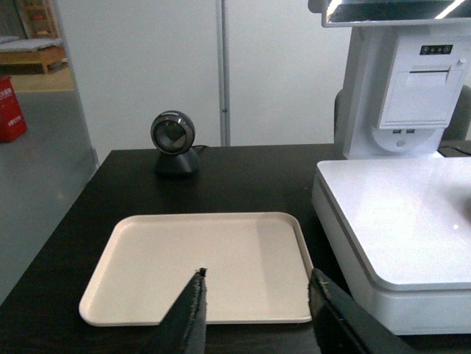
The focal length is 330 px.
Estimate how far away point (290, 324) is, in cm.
38.5
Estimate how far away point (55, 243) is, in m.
0.527
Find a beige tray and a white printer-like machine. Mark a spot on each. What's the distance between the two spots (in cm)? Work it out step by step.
Beige tray: at (254, 253), depth: about 48.7 cm
White printer-like machine: at (404, 284), depth: about 31.8 cm
Difference across the image: about 13.2 cm
Depth difference = 48.7 - 31.8 = 16.9 cm
Distance = sqrt(difference across the image^2 + depth difference^2) = sqrt(13.2^2 + 16.9^2) = 21.4 cm
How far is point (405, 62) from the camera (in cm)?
50.5
